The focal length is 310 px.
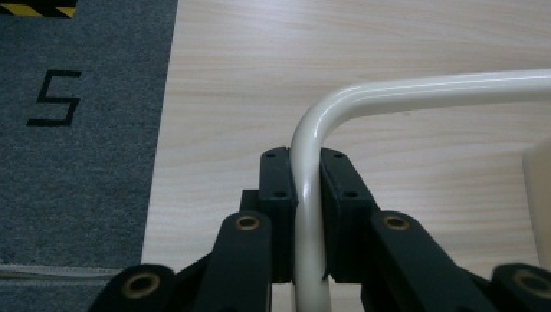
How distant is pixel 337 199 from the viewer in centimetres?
7.5

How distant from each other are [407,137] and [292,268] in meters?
0.210

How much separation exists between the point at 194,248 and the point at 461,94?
174 mm

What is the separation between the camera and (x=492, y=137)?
0.880 ft

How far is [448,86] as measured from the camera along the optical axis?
3.80 inches

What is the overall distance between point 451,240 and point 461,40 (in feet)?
0.681

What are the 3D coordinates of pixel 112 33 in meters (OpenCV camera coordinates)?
(-0.554, -0.417, 1.052)

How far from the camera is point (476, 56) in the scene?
30.6cm

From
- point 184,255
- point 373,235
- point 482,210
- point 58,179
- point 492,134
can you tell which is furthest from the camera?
point 58,179

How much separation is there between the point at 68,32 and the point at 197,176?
44.00 inches

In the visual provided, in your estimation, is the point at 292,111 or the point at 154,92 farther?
the point at 154,92

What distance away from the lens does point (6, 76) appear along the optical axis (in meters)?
0.939

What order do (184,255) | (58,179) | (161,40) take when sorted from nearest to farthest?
(184,255), (58,179), (161,40)

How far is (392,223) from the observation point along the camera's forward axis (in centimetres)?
7.1

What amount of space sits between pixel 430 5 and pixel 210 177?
298mm

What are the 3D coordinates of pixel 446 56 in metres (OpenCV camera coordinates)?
(0.167, -0.097, 0.302)

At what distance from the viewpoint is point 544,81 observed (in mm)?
100

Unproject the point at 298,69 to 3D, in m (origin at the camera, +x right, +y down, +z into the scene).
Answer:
(0.020, -0.076, 0.274)

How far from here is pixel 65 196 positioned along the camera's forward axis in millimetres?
817

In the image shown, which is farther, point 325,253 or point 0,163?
point 0,163

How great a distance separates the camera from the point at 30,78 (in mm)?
947

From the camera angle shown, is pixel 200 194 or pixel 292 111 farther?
pixel 292 111

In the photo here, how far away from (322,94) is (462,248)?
158 mm
